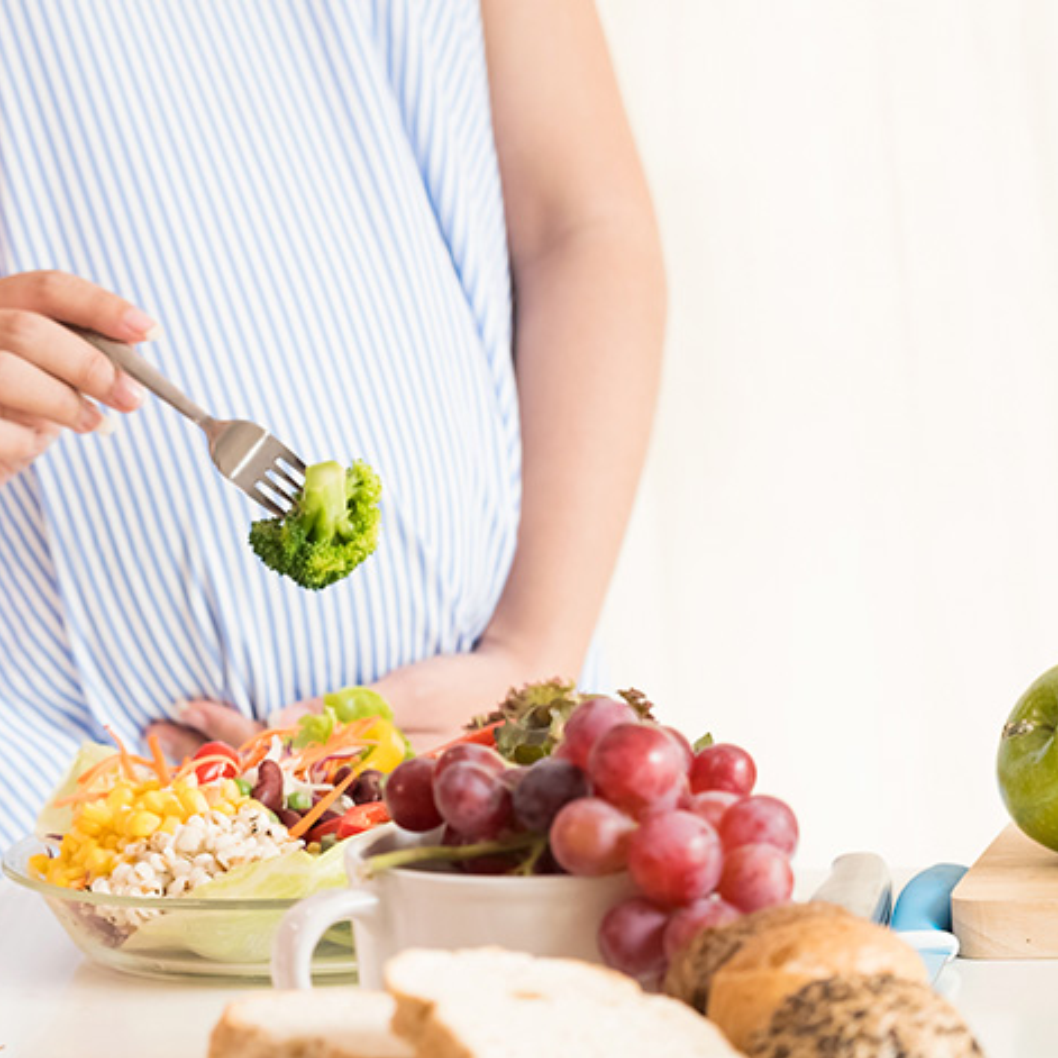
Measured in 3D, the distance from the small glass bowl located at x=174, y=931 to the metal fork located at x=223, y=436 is 0.283 metres.
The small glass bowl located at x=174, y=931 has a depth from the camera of 1.037 metres.
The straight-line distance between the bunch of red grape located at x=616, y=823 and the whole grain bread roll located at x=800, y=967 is 0.099 metres.
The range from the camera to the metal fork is 1.235 metres.
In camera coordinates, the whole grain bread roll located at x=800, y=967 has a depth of 0.730 metres.
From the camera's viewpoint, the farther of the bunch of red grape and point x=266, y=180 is point x=266, y=180.
